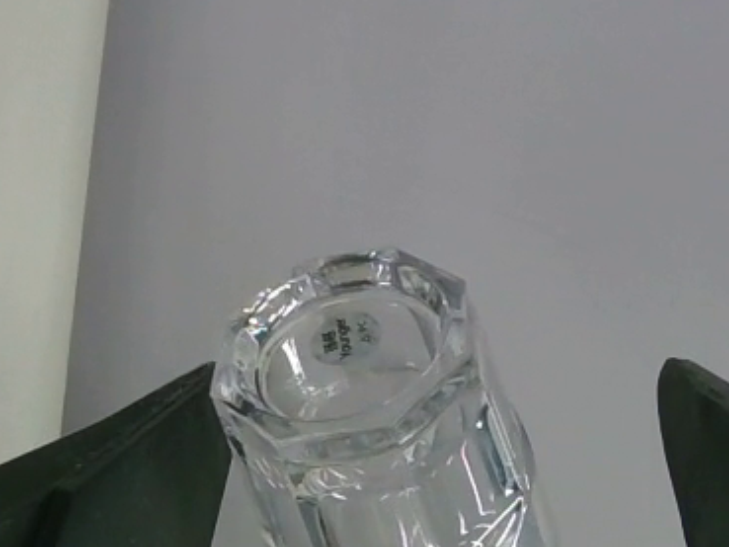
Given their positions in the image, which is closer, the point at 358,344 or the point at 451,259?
the point at 358,344

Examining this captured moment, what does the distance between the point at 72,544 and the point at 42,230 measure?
1.868ft

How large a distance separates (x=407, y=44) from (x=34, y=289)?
380mm

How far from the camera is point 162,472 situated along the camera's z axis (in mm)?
114

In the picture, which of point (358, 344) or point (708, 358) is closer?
point (358, 344)

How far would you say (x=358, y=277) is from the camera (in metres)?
0.137

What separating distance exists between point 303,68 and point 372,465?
635 millimetres

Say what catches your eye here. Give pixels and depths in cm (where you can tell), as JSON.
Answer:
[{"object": "clear glass", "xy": [390, 433]}, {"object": "wall", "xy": [587, 97], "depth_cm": 70.3}]

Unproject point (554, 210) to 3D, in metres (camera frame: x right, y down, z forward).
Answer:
(0.178, -0.059, 0.711)

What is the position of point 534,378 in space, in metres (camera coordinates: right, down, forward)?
(0.162, 0.100, 0.722)

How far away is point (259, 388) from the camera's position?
0.423ft

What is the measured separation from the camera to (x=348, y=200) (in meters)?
0.725

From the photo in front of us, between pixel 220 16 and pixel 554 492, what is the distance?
21.47 inches

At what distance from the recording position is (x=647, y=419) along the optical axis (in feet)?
2.352

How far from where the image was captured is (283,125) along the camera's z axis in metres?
0.724

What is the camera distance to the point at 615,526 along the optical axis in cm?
72.6

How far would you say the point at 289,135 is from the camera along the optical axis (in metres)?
0.724

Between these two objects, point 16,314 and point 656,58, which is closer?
point 16,314
